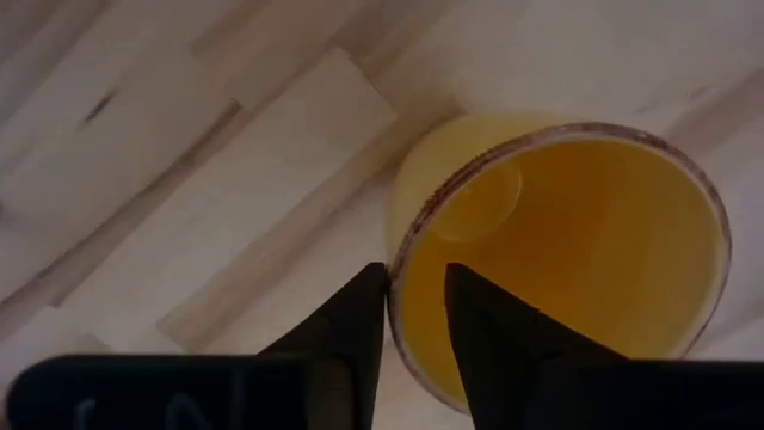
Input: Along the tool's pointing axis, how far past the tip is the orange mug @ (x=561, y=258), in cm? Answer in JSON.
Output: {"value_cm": 3.8}
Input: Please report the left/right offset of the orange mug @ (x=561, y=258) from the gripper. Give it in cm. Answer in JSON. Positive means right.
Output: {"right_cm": 5.8}
